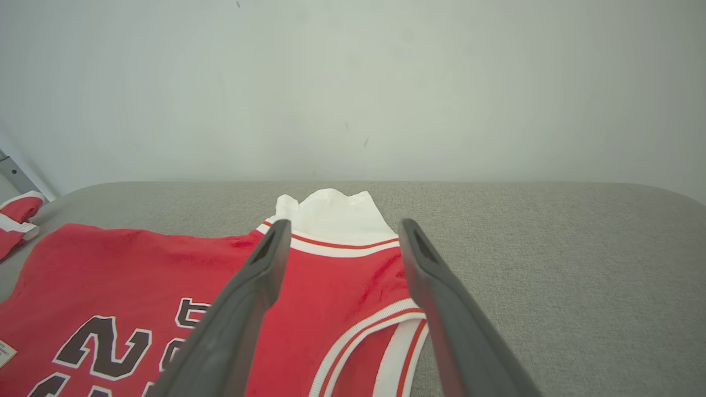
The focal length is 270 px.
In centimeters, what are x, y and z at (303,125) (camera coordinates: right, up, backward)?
(-8.9, 13.2, -50.5)

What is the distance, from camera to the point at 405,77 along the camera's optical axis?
0.421 meters

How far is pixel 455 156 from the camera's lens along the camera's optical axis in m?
0.472

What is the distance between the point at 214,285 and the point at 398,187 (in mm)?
234

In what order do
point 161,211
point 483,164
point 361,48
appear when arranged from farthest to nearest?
point 483,164 → point 361,48 → point 161,211

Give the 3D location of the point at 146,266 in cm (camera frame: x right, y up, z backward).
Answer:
(-20.0, -6.8, -26.0)

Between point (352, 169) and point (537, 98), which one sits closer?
point (537, 98)

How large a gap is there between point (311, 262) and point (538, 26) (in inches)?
16.40

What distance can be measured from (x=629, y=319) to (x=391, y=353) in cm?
16.6

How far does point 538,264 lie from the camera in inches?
8.71

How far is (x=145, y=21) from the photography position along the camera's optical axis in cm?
45.7

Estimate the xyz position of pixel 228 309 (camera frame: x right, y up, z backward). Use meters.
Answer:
(-0.030, -0.028, -0.066)

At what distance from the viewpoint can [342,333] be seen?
18.4 cm

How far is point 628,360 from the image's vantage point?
0.509 feet

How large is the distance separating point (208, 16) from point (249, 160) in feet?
0.858

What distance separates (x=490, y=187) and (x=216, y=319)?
0.343 meters

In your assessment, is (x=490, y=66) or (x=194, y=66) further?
(x=194, y=66)

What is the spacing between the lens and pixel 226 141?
563 mm

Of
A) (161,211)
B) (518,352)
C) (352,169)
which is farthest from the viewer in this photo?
(352,169)

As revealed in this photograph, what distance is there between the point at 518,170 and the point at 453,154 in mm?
113

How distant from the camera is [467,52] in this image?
1.262 feet

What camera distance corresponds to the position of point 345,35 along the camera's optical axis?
1.331ft

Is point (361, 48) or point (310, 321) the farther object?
point (361, 48)
